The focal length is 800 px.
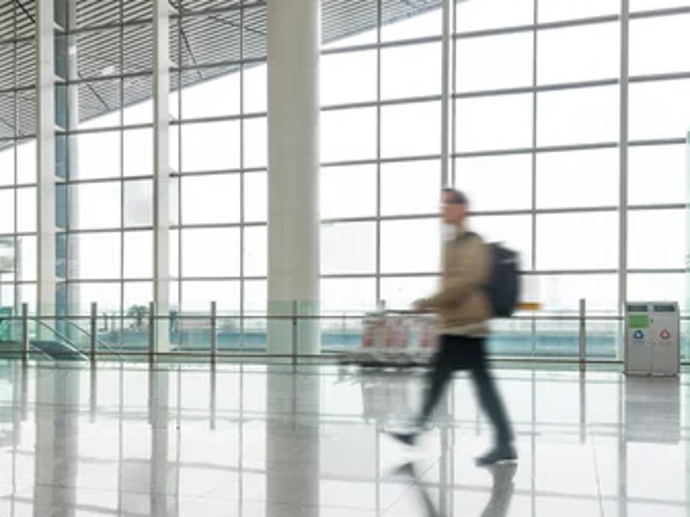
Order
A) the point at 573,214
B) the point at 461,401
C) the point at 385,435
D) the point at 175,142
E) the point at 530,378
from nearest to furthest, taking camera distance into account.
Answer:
the point at 385,435, the point at 461,401, the point at 530,378, the point at 573,214, the point at 175,142

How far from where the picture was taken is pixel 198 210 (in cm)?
2520

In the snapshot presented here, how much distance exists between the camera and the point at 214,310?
54.0 ft

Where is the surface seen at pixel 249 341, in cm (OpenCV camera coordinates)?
(-200, 175, 1675)

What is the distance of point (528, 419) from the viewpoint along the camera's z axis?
286 inches

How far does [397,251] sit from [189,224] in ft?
22.7

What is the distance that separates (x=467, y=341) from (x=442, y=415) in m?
2.32

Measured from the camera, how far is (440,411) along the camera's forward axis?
7751mm

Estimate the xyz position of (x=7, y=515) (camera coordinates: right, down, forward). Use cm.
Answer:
(-163, 124, 385)

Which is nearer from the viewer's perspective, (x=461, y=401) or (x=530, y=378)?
(x=461, y=401)

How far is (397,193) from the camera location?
74.4 feet

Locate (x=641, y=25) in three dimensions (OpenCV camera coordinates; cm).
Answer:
(770, -603, 2064)

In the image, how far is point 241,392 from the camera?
32.3 feet

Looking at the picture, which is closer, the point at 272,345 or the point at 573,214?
the point at 272,345

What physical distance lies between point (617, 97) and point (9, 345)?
50.6ft

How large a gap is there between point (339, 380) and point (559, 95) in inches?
504

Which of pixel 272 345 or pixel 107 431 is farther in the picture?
pixel 272 345

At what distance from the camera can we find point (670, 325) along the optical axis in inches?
470

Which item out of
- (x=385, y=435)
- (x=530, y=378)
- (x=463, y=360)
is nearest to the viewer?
(x=463, y=360)

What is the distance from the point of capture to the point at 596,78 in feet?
68.6

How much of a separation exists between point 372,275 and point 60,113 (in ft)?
38.3

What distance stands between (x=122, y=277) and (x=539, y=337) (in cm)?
1426

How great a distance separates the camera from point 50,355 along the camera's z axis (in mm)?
17542
